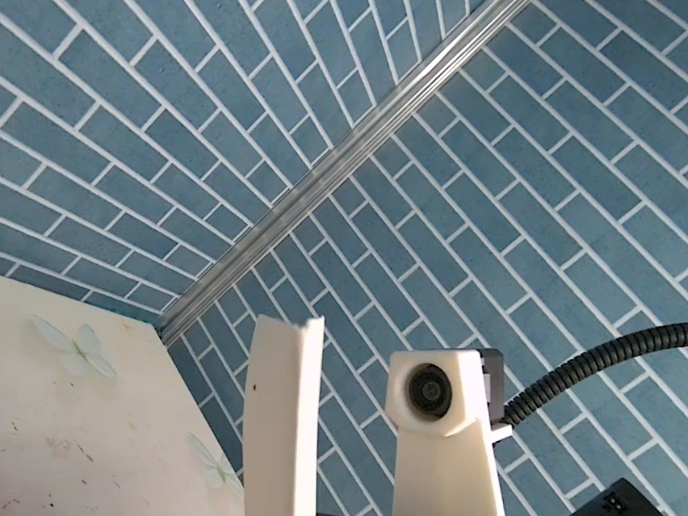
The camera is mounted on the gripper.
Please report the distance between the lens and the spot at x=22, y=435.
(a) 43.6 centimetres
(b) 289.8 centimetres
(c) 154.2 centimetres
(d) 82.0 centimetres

(a)

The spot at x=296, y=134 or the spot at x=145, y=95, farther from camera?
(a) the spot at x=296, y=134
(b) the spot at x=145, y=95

(a)

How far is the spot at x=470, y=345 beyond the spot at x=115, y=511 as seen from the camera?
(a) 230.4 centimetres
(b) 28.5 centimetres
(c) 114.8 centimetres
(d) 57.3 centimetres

(b)

